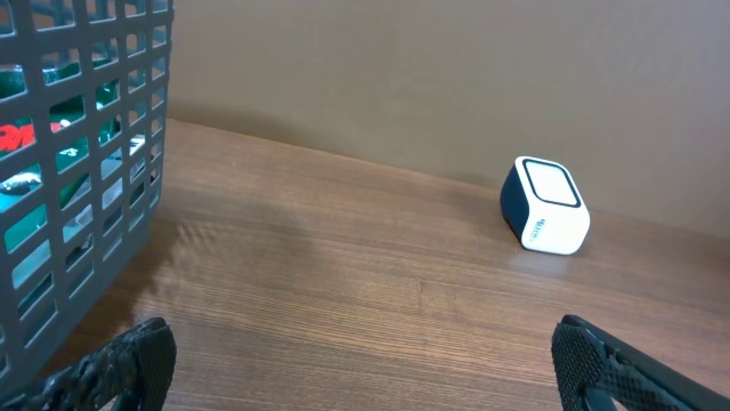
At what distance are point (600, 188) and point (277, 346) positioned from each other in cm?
61.3

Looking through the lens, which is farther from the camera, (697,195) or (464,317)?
(697,195)

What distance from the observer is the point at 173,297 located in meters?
0.306

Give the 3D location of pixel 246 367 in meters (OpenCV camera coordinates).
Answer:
(-0.087, 0.117, 0.268)

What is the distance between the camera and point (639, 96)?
559 millimetres

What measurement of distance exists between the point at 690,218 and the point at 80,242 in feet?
2.895

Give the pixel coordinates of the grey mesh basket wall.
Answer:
(69, 195)

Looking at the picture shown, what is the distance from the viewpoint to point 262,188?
1.586 ft

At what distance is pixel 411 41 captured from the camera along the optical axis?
21.13 inches

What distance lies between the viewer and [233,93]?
23.19 inches

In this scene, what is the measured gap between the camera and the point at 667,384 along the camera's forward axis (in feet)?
0.213

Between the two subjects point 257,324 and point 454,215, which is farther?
point 454,215

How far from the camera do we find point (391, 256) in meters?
0.419

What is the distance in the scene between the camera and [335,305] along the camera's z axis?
0.337 m

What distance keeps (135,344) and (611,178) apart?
2.402 ft

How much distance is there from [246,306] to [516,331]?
0.254 m

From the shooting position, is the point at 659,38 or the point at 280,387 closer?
the point at 280,387

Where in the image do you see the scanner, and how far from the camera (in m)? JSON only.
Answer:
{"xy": [545, 206], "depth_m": 0.475}

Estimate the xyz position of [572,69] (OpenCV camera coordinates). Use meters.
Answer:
(0.306, -0.204, 0.545)
